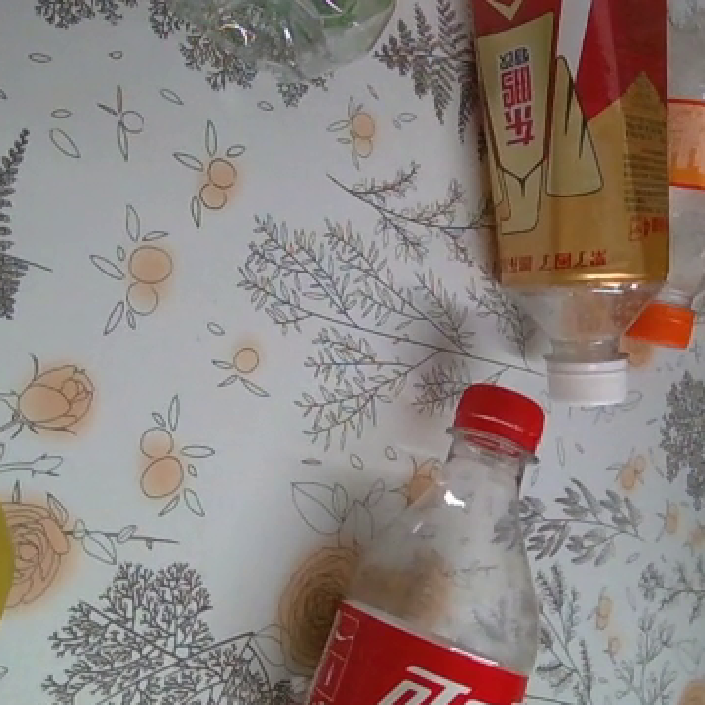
To tow the red-and-gold label bottle @ <569, 143> over to the Coca-Cola bottle @ <429, 599>, which way should the robot drag it, left or right?
[1] right
[2] left
Answer: 2
From the viewpoint of someone facing the lens, which side is the red-and-gold label bottle @ <569, 143> on when compared to the Coca-Cola bottle @ <429, 599>, right or left?
[1] right
[2] left
Answer: 2
